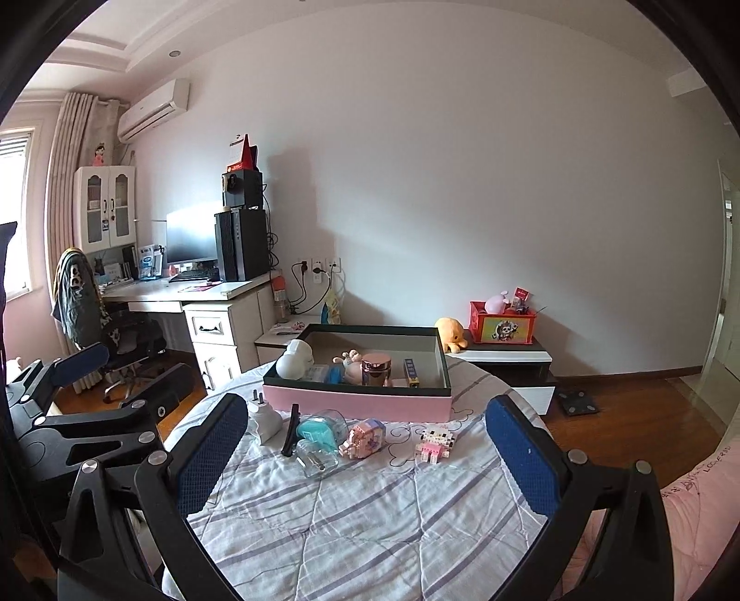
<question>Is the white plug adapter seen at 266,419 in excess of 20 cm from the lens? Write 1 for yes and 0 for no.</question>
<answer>1</answer>
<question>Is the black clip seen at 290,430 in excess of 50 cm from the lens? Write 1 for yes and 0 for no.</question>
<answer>0</answer>
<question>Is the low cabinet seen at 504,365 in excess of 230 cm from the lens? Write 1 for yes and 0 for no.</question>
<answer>0</answer>
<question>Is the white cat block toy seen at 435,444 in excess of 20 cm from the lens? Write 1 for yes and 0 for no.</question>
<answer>1</answer>
